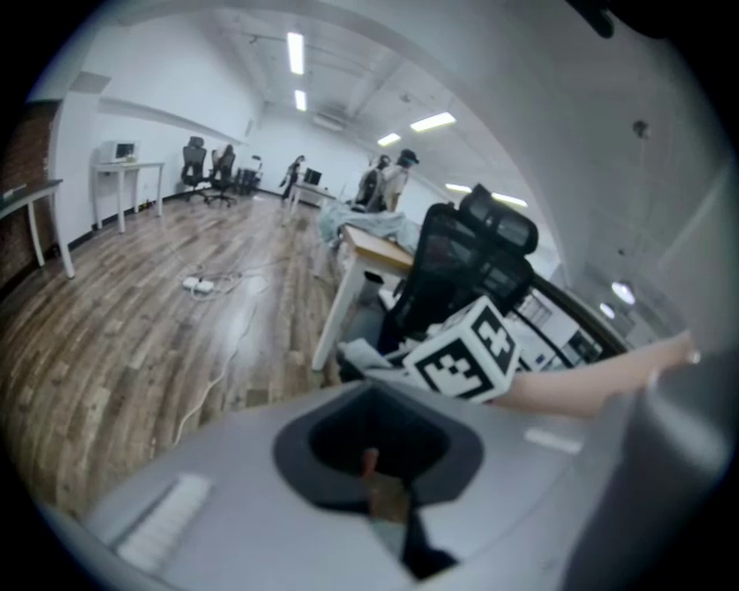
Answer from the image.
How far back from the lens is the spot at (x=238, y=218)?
2.28 m.
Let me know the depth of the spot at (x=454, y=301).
0.62 m.
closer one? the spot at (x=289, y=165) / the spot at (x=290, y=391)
The spot at (x=290, y=391).
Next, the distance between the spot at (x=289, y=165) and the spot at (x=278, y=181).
0.61 m.
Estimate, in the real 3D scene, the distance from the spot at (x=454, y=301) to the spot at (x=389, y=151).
5.96 m.
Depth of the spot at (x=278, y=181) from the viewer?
4.57 m.
